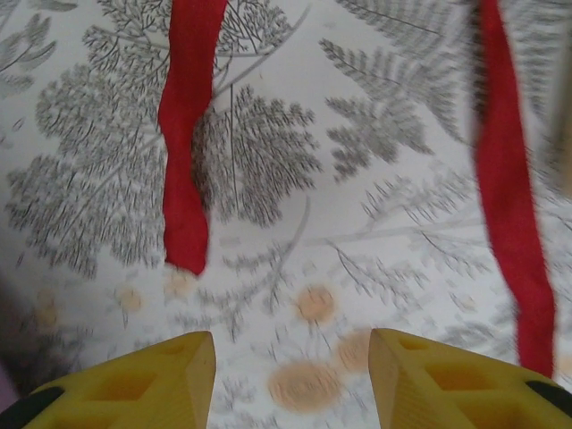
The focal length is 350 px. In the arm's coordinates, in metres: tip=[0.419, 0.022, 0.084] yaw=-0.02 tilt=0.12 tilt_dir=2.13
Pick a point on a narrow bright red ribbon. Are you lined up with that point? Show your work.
Narrow bright red ribbon: at (503, 176)
Spot straight below the gripper: (300, 241)
Offset right in the picture ≈ 0.084 m
Offset up in the picture ≈ 0.031 m
Picture right, in the arm's axes = (cos(yaw), sin(yaw)) = (cos(-0.02), sin(-0.02)) = (1.000, -0.020)
Picture up, in the arm's axes = (-sin(yaw), cos(yaw)) = (0.020, 1.000)
Move = offset right × picture right + offset up × picture up = 0.084 × (1.000, -0.020) + 0.031 × (0.020, 1.000) = (0.085, 0.029) m
Target = tip + move = (0.419, 0.022) + (0.085, 0.029) = (0.504, 0.051) m
Length of the move = √(0.085² + 0.029²) = 0.090 m
Lined up (within 0.02 m)? 0.090 ≥ 0.02, so no
